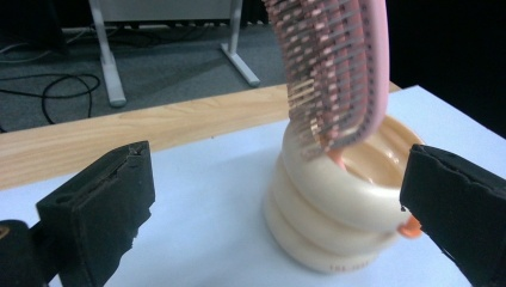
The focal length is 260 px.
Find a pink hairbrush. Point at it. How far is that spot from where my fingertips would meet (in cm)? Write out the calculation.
Where the fingertips would meet: pixel (275, 161), depth ≈ 11.4 cm
Pink hairbrush: pixel (331, 31), depth ≈ 10.4 cm
Ahead = object depth − fingertip depth = 10.4 − 11.4 = -1.0 cm
Right of the fingertips ≈ 2.2 cm
Down from the fingertips ≈ -5.3 cm
Total distance = √(ahead² + right² + down²) = √((-1.0)² + 2.2² + (-5.3)²) = 5.8 cm
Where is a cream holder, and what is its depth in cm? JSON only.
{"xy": [334, 215], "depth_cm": 14.9}
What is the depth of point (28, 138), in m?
0.267
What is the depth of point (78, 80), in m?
1.323
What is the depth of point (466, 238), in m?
0.068
